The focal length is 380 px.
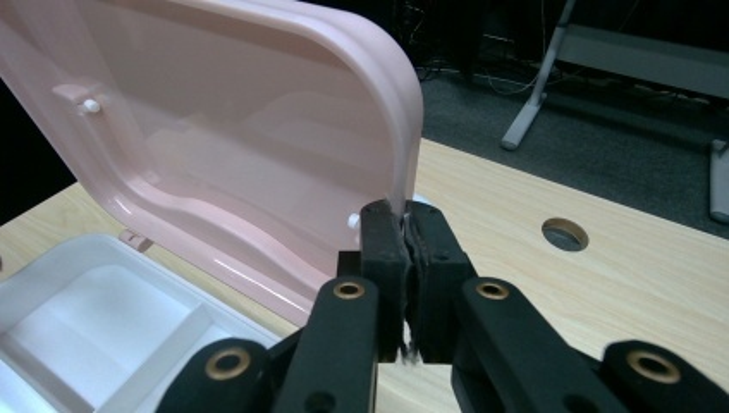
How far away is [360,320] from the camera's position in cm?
6.2

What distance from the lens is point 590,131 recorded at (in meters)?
1.651

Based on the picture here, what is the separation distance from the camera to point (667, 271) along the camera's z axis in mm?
383

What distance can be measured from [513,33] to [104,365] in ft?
7.379

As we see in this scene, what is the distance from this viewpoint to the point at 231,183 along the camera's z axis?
0.209 metres

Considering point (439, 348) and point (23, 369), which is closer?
point (439, 348)

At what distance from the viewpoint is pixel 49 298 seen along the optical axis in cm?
23.4

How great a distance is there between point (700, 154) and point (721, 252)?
1559mm

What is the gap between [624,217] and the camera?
43.6 cm

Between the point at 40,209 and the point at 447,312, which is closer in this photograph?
the point at 447,312

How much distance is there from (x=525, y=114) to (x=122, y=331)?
1.763 m

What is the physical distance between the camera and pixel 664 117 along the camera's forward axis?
172.9 cm

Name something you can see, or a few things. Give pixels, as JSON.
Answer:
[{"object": "lid", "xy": [239, 129]}]

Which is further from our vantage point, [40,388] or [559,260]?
[559,260]

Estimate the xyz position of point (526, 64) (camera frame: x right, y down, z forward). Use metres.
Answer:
(0.888, -0.770, 2.025)

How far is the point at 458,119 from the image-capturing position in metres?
1.707

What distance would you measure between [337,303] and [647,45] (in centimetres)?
186.9

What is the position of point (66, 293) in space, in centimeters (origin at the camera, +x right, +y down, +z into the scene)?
(-19.1, 5.6, 23.8)
